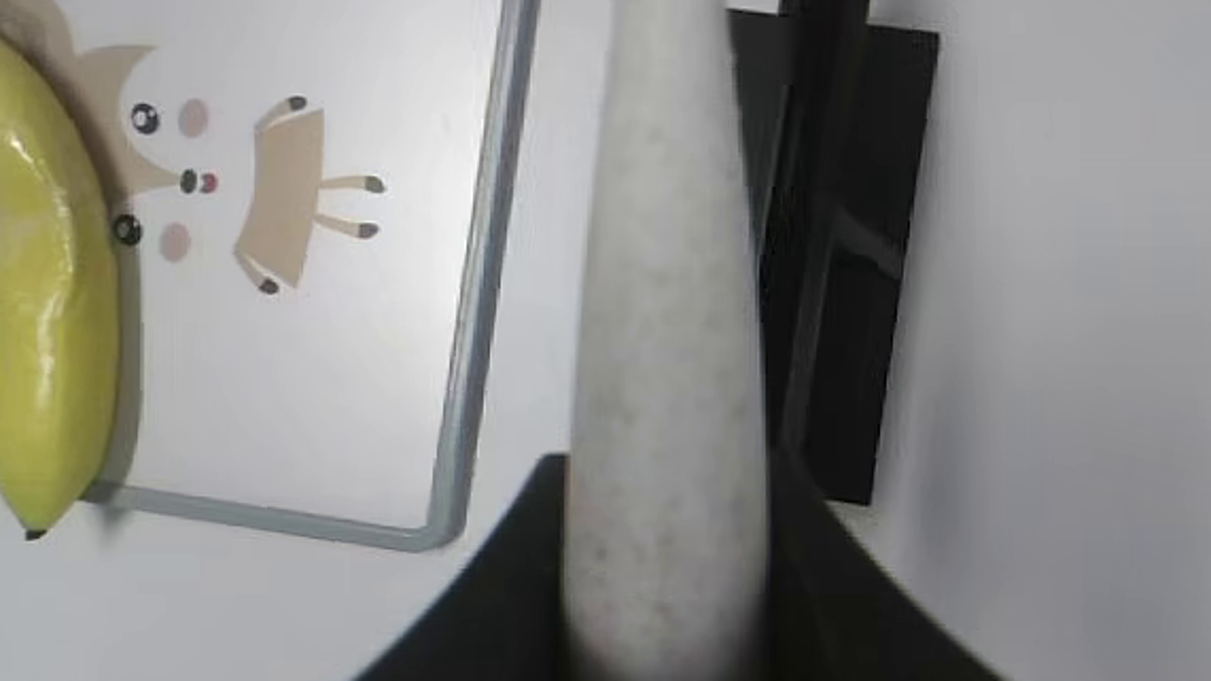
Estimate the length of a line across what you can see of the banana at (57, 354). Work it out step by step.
Physical size ≈ 13.4 cm
Edges: (57, 100), (57, 518)
Size in the image = 518 − 100 = 418 px
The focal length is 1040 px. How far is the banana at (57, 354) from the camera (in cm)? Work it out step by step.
Depth = focal length × physical size / size in the image = 1040 × 13.4 / 418 = 33.3 cm
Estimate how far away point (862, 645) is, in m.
0.079
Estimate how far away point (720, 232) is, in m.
0.099
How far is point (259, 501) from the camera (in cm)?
35.2
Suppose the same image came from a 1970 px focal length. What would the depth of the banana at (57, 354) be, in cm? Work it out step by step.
Depth = focal length × physical size / size in the image = 1970 × 13.4 / 418 = 63.2 cm
